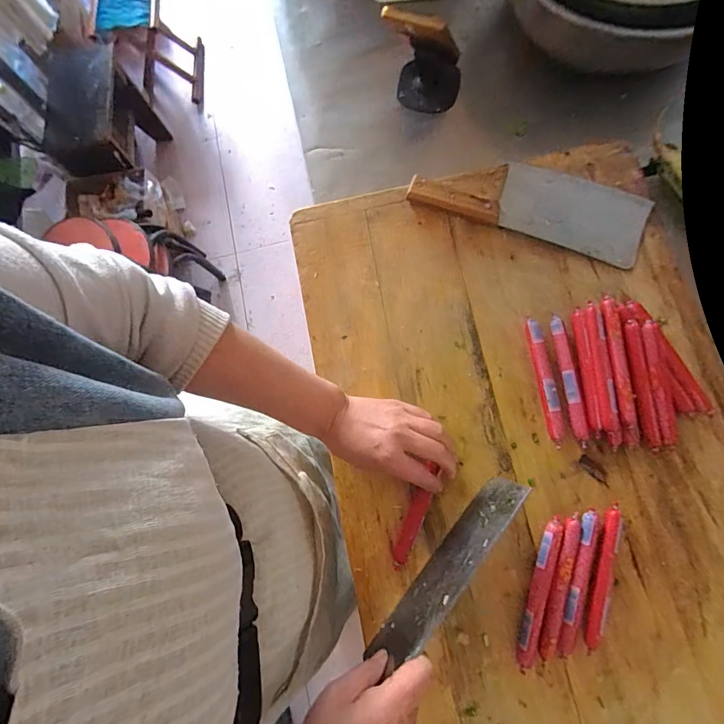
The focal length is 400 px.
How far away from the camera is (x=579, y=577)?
396mm

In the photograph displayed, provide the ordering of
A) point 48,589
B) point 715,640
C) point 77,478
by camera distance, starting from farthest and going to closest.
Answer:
point 715,640, point 77,478, point 48,589

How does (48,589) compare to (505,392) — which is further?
(505,392)

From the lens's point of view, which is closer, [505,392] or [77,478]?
[77,478]

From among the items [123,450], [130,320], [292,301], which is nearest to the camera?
[123,450]

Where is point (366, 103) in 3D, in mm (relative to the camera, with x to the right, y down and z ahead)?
(7, -402, 616)

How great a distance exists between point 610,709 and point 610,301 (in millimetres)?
414

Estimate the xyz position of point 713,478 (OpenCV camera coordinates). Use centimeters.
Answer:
(36.7, 12.1, 41.4)

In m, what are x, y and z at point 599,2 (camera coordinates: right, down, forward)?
(0.308, -0.466, 0.514)

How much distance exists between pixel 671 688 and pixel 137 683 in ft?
1.621

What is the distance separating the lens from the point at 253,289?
1.467 meters

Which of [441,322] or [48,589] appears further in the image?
[441,322]

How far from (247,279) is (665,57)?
49.27 inches

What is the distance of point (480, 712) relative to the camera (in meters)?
0.388

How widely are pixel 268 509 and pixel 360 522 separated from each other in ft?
0.405

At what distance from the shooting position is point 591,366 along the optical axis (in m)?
0.428

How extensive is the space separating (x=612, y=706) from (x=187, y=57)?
7.134ft

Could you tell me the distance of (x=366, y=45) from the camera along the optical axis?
652 millimetres

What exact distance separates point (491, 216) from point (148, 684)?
20.01 inches

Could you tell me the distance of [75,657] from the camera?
131 mm

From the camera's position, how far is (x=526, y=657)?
392 millimetres

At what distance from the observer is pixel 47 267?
8.92 inches

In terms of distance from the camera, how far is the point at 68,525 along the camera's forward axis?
14.4 cm
